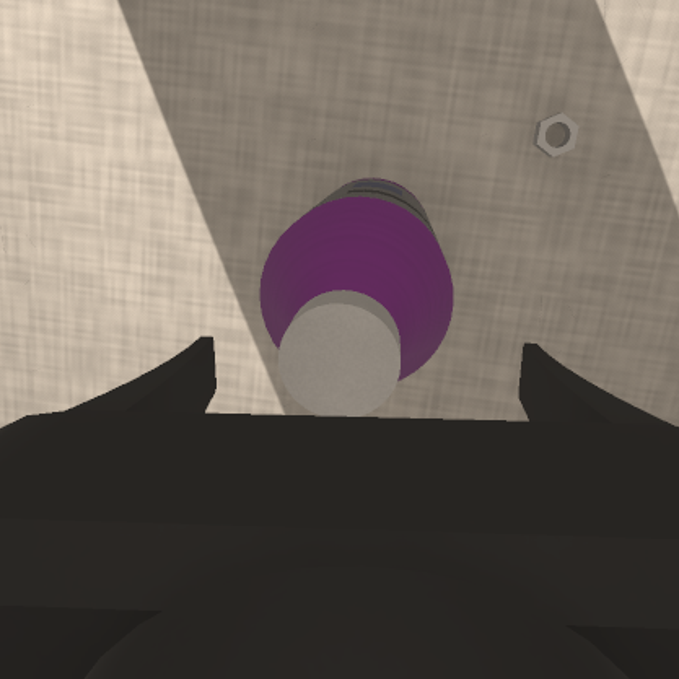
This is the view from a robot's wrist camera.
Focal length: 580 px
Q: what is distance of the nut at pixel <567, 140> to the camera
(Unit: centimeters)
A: 29.0 centimeters, roughly.
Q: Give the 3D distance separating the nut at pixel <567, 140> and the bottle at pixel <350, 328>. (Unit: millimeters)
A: About 215 millimeters, straight-line.
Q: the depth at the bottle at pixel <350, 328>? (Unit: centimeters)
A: 13.9 centimeters from the camera.
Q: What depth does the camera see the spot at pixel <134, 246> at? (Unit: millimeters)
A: Somewhere near 339 millimeters.
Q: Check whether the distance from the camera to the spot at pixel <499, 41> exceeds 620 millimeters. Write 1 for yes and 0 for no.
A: 0
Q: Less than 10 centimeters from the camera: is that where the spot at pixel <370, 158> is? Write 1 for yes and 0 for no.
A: 0
